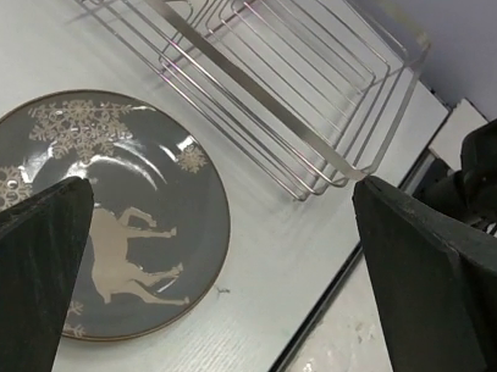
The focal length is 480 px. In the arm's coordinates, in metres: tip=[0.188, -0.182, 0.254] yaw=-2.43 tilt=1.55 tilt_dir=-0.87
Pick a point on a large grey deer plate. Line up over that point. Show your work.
Large grey deer plate: pixel (155, 254)
Spot straight below the gripper: (62, 348)
Gap right in the picture ≈ 0.057 m
Gap up in the picture ≈ 0.076 m
Picture right, in the arm's axes = (cos(yaw), sin(yaw)) = (cos(-2.43), sin(-2.43)) = (-0.757, -0.653)
Picture up, in the arm's axes = (-sin(yaw), cos(yaw)) = (0.653, -0.757)
Move = gap right × picture right + gap up × picture up = 0.057 × (-0.757, -0.653) + 0.076 × (0.653, -0.757) = (0.006, -0.095) m
Target = tip + move = (0.188, -0.182) + (0.006, -0.095) = (0.194, -0.277) m
Length of the move = √(0.006² + (-0.095)²) = 0.095 m
Lined up already (within 0.02 m)? 0.095 ≥ 0.02, so no
